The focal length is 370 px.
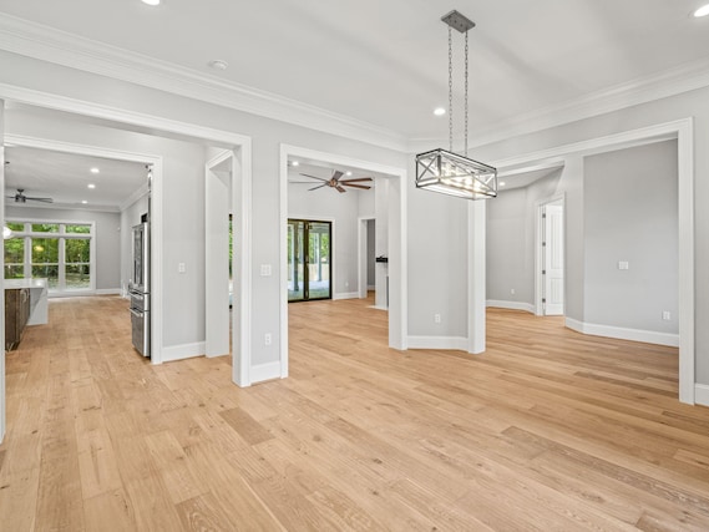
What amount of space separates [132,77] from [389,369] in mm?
3657

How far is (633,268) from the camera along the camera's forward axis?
18.8 feet

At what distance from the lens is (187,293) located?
15.4ft

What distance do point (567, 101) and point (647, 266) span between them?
3.24 metres

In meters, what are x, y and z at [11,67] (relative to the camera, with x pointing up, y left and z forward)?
(1.36, 2.36, 2.54)

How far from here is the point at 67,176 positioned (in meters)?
7.62

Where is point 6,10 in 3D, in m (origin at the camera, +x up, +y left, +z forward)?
(1.62, 2.21, 2.35)

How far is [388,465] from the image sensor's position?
227cm

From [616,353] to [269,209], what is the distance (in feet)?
15.5

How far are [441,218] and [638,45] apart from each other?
262 cm

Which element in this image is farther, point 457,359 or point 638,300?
point 638,300

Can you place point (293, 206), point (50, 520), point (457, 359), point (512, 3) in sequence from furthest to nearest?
point (293, 206)
point (457, 359)
point (512, 3)
point (50, 520)

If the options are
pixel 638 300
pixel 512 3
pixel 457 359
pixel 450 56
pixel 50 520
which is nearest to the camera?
pixel 50 520

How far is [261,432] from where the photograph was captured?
8.82 ft

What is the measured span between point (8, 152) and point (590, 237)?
9.39 meters

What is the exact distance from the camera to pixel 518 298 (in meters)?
8.74

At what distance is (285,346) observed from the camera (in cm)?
395

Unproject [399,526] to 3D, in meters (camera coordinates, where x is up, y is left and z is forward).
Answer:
(-1.21, -0.21, 1.74)

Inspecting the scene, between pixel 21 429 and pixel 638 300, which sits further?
pixel 638 300

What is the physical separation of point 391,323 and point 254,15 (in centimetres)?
388

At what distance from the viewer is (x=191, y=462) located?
2291mm

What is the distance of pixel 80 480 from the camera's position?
210 centimetres

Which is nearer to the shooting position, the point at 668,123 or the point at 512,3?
the point at 512,3
